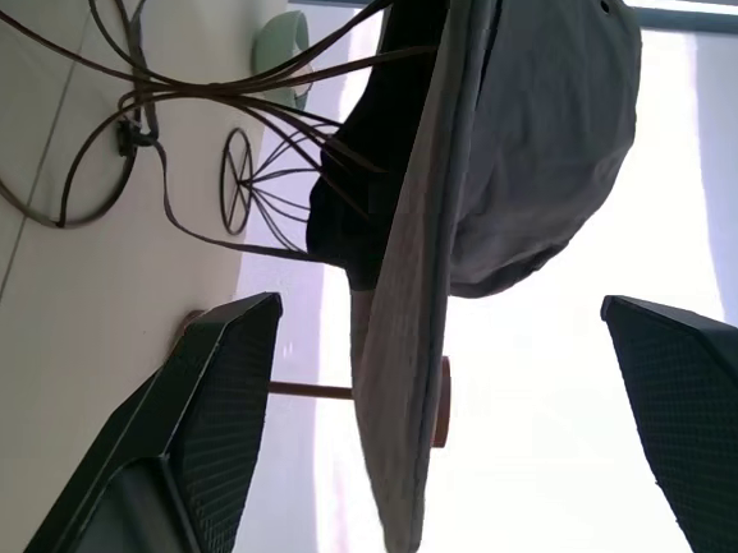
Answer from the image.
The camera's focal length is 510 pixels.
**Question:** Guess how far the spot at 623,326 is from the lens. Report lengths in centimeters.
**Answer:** 9.8

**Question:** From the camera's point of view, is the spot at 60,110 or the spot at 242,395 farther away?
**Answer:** spot at 60,110

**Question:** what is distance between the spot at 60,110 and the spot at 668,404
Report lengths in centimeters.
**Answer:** 31.4

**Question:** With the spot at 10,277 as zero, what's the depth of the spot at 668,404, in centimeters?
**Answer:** -17.0

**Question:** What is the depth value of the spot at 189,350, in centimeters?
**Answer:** 7.2

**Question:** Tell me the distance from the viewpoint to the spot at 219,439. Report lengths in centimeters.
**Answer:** 7.0

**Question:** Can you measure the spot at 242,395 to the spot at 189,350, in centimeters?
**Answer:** 1.3

